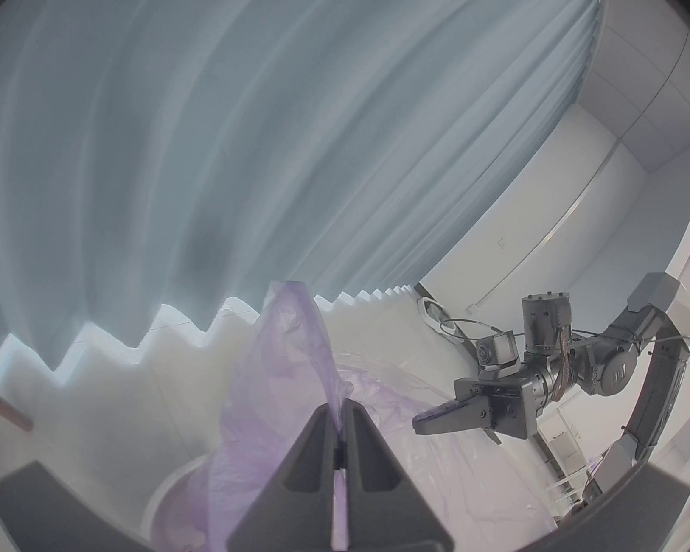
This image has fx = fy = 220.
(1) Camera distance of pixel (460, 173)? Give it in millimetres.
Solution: Close to 815 millimetres.
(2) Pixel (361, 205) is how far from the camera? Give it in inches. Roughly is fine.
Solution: Estimated at 24 inches.
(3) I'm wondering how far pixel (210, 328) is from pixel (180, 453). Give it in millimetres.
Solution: The distance is about 359 millimetres.
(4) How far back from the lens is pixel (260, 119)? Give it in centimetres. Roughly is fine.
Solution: 32 centimetres.
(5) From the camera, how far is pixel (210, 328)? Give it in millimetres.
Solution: 576 millimetres, roughly.
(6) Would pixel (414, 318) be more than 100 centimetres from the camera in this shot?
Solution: Yes.
